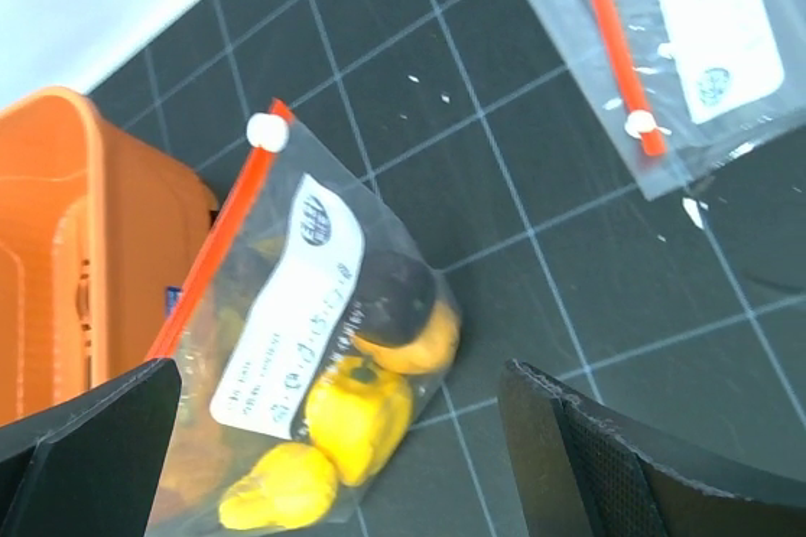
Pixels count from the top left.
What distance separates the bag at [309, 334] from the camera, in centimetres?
30.5 centimetres or so.
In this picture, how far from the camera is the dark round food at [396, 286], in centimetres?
Looks like 34.5 centimetres.
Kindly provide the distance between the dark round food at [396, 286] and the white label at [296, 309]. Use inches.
Somewhere around 3.0 inches.
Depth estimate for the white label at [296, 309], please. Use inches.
It's 11.5 inches away.
